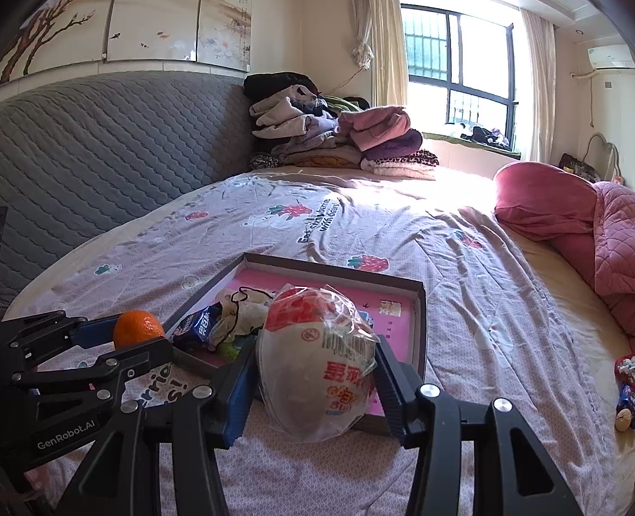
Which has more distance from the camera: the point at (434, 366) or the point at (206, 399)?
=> the point at (434, 366)
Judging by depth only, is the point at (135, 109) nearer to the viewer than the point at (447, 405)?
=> no
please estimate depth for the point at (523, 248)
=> 0.519 m
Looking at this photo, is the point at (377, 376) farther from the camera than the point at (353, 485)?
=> no
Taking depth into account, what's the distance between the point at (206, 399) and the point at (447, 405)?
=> 0.078 m
